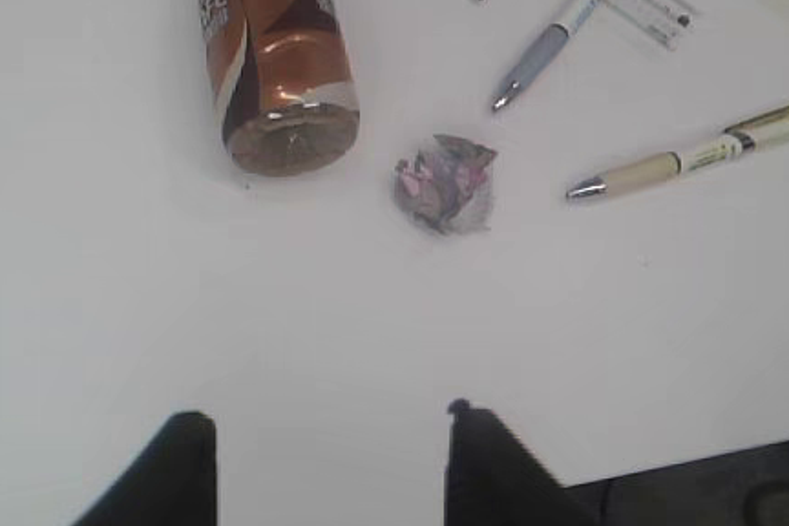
How do I reposition the tool tip sideways and up or down so it's aimed at the bottle?
Answer: Left: 0.02 meters, up: 0.01 meters
From the tips of the fingers, how far forward along the approach axis is the bottle?
[a] 0.25 meters
[b] 0.14 meters
[c] 0.08 meters
[d] 0.04 meters
Answer: a
